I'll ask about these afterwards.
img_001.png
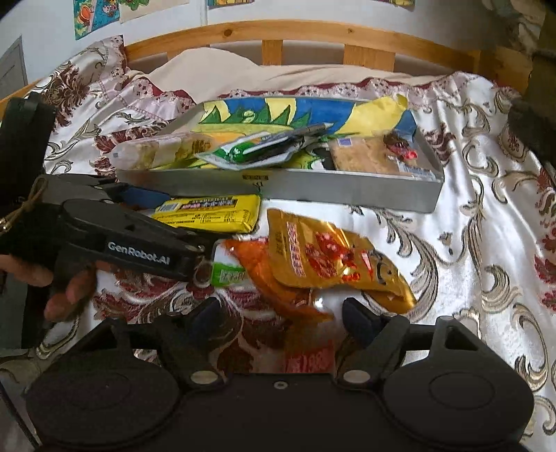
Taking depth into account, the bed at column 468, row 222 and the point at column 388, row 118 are 23 centimeters apart.
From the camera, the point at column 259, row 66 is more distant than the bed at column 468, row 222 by 30 centimeters.
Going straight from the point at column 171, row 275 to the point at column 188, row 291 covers 5 centimeters.
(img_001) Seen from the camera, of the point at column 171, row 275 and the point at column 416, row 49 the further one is the point at column 416, row 49.
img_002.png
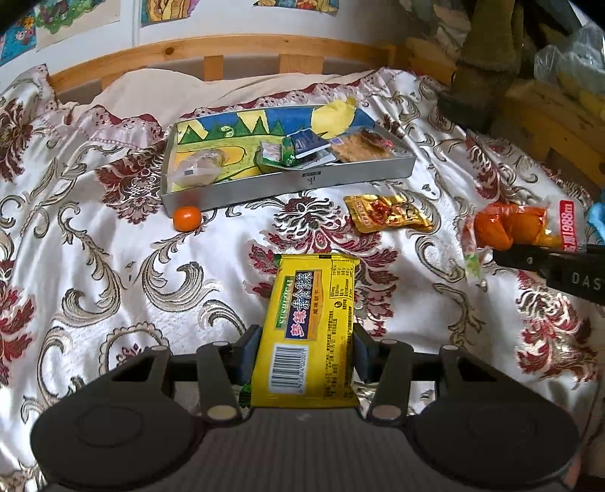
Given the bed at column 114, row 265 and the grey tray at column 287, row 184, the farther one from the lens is the grey tray.
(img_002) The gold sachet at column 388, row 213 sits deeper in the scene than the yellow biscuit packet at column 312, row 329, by 18 centimeters.
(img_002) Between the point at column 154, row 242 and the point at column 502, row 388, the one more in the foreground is the point at column 502, row 388.
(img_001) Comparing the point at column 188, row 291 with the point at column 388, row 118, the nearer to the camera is the point at column 188, row 291.
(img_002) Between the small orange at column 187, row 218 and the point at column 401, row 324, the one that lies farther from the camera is the small orange at column 187, row 218.
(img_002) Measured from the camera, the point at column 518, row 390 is 6 centimeters away.
